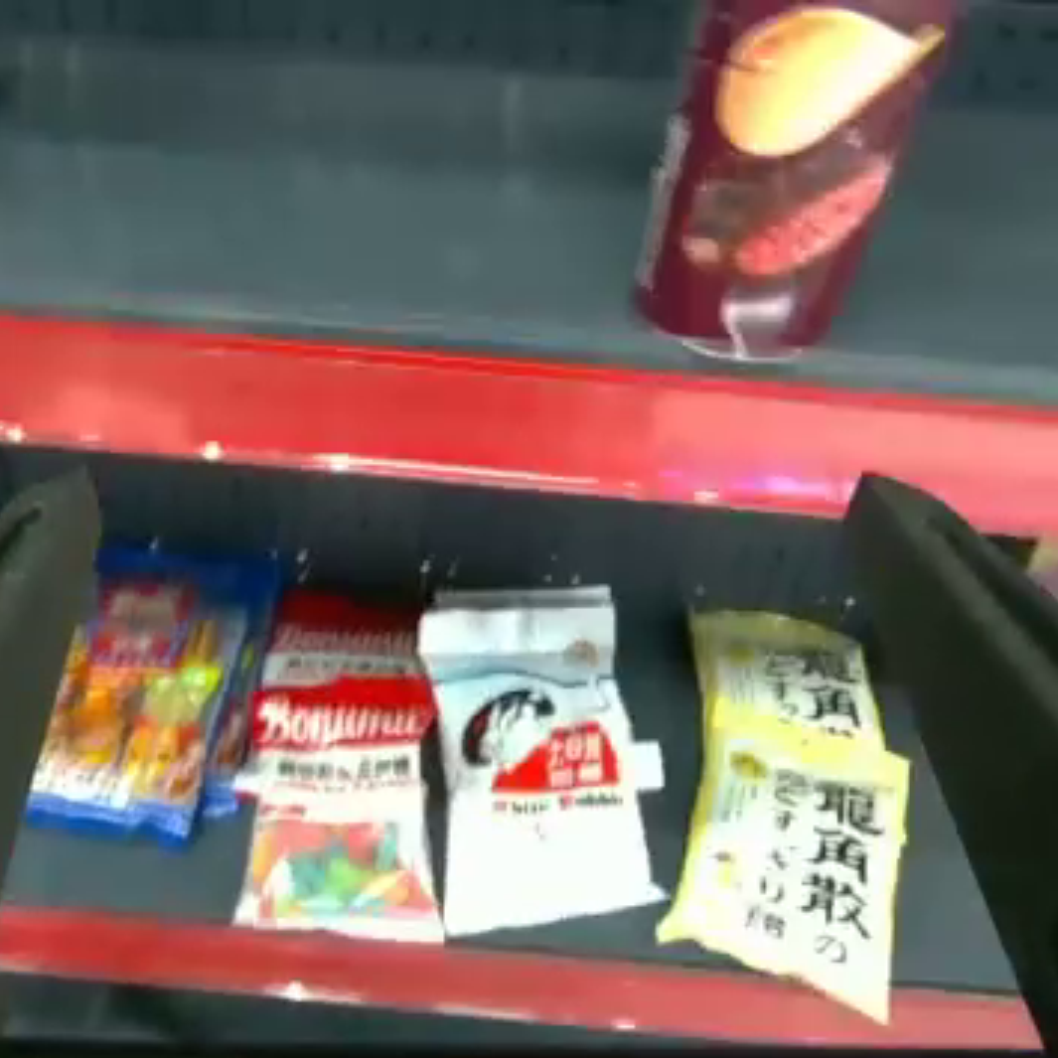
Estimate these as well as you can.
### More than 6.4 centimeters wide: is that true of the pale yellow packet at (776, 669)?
yes

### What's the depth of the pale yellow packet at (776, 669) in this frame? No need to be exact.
74 centimeters

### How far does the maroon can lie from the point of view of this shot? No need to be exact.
25 centimeters

